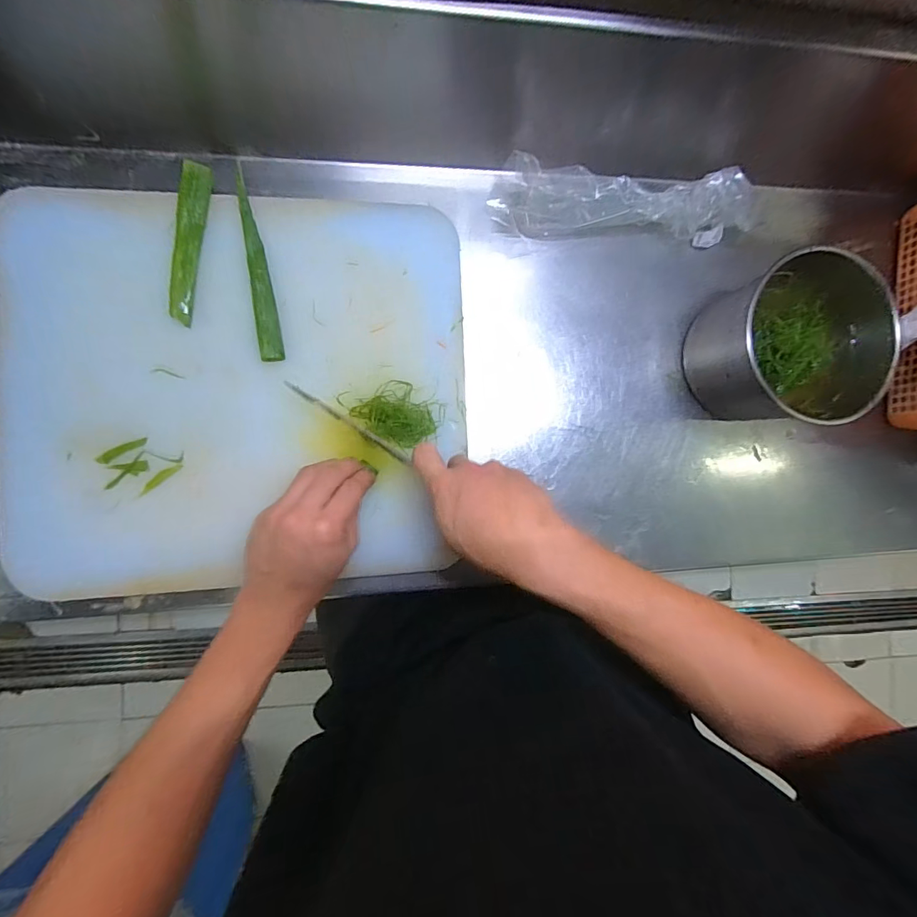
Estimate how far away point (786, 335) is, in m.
0.397
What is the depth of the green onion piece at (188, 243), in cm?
38.5
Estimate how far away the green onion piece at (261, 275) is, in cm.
39.2
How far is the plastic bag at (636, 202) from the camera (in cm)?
45.6
